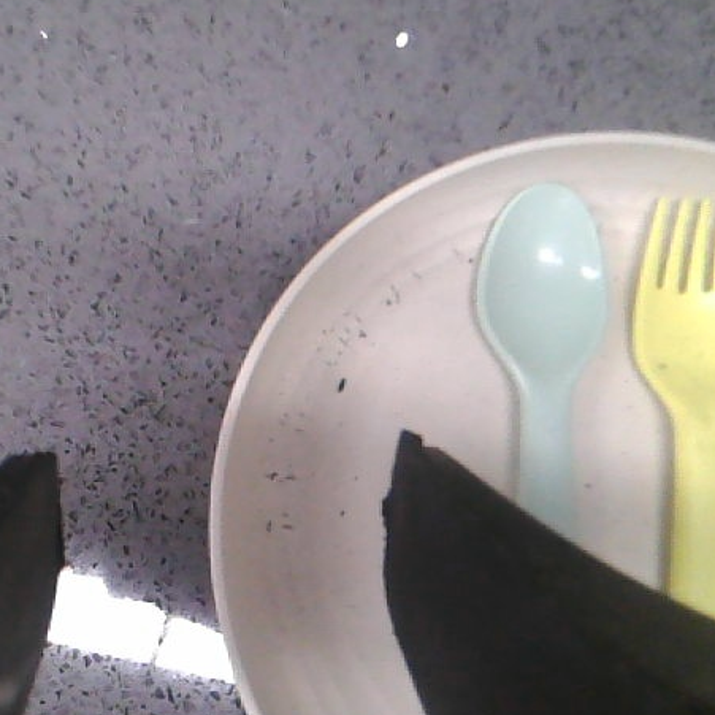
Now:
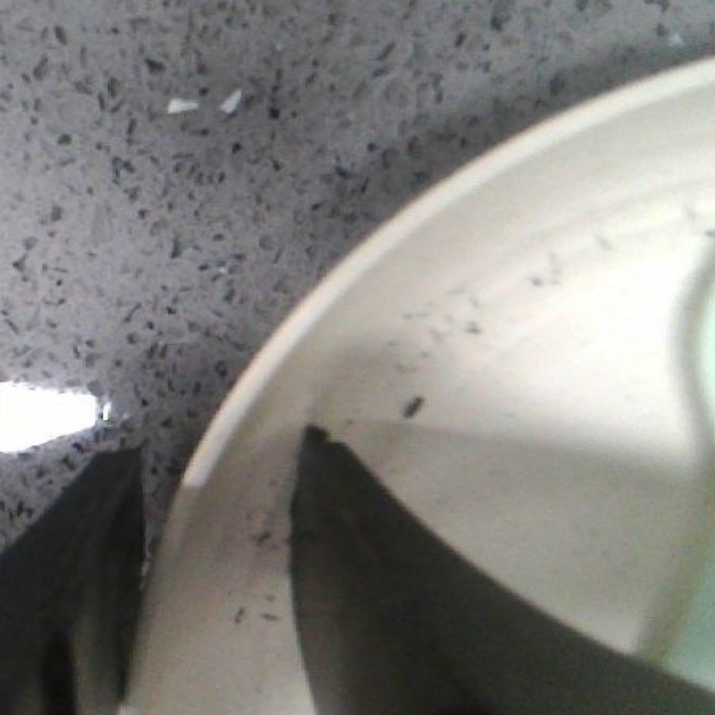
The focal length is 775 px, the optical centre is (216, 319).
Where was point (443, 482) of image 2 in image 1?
[337, 426]
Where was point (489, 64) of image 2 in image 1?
[352, 198]
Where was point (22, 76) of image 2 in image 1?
[102, 207]
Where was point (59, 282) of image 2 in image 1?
[117, 316]
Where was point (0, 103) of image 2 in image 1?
[89, 221]
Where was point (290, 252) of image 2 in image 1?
[248, 298]
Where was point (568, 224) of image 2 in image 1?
[392, 273]
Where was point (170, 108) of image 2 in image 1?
[181, 222]
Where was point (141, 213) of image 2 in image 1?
[164, 277]
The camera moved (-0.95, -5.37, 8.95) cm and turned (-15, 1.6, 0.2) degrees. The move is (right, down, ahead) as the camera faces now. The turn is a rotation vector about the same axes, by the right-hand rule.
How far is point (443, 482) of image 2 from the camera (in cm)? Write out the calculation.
In image 1: (337, 426)
Lens distortion: small
Corrected for the turn = (337, 426) rotated by (15, -1.6, -0.2) degrees = (315, 222)
Shift in y = 222 - 482 = -260 px
Pixels from centre = 222 - 319 = -97 px
Depth = (focal length * move down - pixels from centre * move ahead) / shift = (775 * (-5.37) - (-97) * 8.95) / (-260) = (-4161.75 - (-868.15)) / (-260) = -3293.6 / (-260) = 12.7 cm
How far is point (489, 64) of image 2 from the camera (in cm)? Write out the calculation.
In image 1: (352, 198)
Lens distortion: small
Corrected for the turn = (352, 198) rotated by (15, -1.6, -0.2) degrees = (339, -23)
Shift in x = 339 - 489 = -150 px
Pixels from centre = 339 - 216 = 123 px
Depth = (focal length * move right - pixels from centre * move ahead) / shift = (775 * (-0.95) - 123 * 8.95) / (-150) = (-736.25 - 1100.85) / (-150) = -1837.1 / (-150) = 12.2 cm
